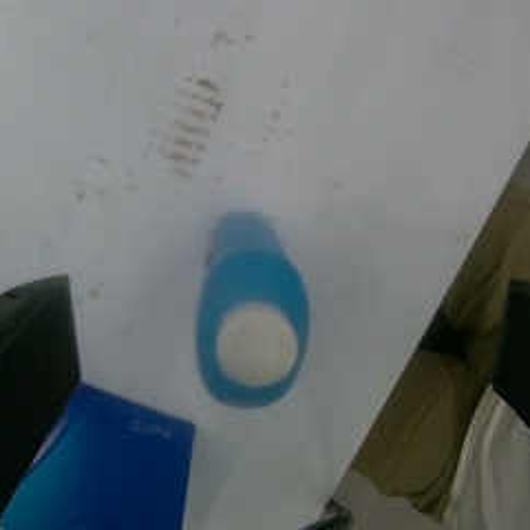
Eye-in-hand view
Operator: For a 5 cm opening, is the white cap narrow enough? (Y/N)
Robot: Y.
